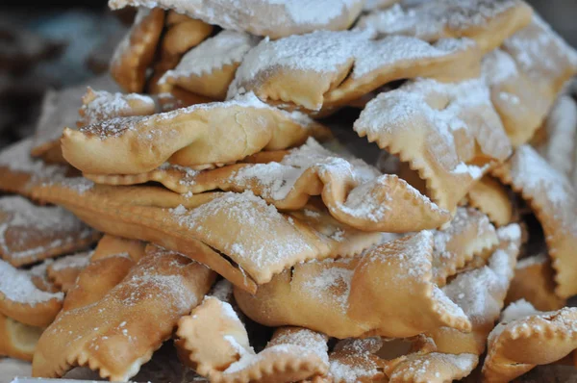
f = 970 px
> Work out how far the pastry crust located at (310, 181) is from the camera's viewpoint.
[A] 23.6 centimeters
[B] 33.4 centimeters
[B]
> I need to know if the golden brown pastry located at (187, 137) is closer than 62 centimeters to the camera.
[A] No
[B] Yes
[B]
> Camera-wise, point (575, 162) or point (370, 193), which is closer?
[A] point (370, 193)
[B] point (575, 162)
[A]
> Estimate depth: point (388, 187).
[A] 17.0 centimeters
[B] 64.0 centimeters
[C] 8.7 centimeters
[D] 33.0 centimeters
[D]
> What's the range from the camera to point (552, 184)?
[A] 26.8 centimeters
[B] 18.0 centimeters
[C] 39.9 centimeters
[C]
